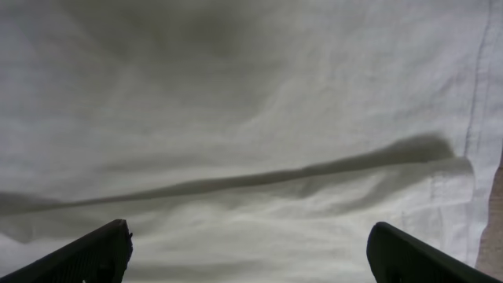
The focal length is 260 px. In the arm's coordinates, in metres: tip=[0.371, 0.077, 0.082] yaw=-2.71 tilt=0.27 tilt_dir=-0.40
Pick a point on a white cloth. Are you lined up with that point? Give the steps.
White cloth: at (181, 97)
Where the gripper would land: (274, 159)
Offset right in the image ≈ -0.069 m
Offset up in the image ≈ 0.043 m
Image right, in the arm's axes = (cos(yaw), sin(yaw)) = (cos(-2.71), sin(-2.71)) = (-0.908, -0.418)
Image up, in the arm's axes = (-sin(yaw), cos(yaw)) = (0.418, -0.908)
Move = offset right * image right + offset up * image up = -0.069 * (-0.908, -0.418) + 0.043 * (0.418, -0.908) = (0.081, -0.010) m
New position = tip + move = (0.371, 0.077) + (0.081, -0.010) = (0.452, 0.067) m
Distance to move = sqrt(0.081^2 + (-0.010)^2) = 0.082 m
Lined up (within 0.02 m)? 0.082 >= 0.02, so no
